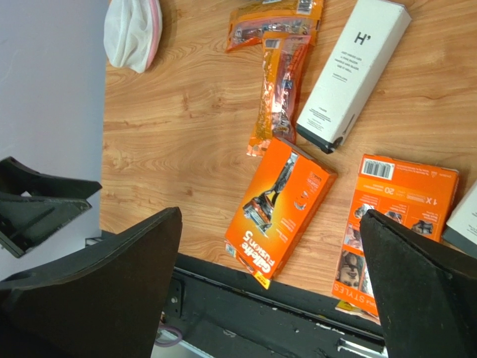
* **the orange Gillette carton at 292,180 L-R distance from jaws:** right 3.0 cm
* **gripper advance to level with the orange Gillette carton at 292,180:** 18.6 cm
